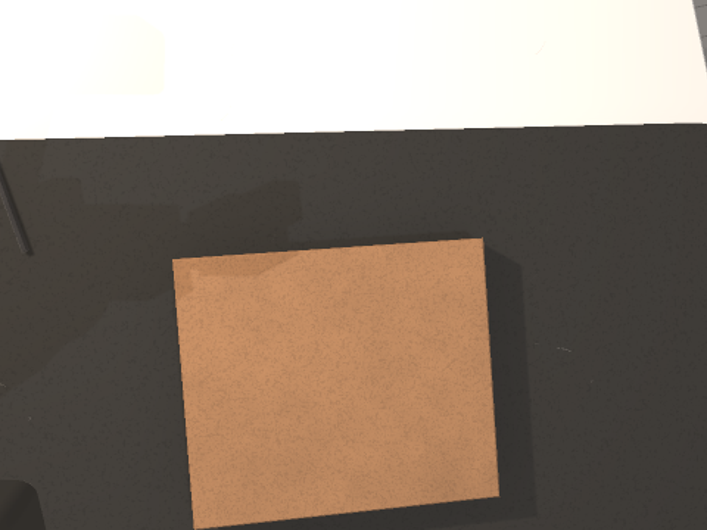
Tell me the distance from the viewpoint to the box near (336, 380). 350 millimetres.
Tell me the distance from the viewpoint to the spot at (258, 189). 368 millimetres.
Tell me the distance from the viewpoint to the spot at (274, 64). 367 millimetres.
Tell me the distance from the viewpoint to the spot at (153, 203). 366 millimetres.
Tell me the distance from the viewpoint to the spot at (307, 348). 349 millimetres.
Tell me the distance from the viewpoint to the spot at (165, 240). 367 millimetres.
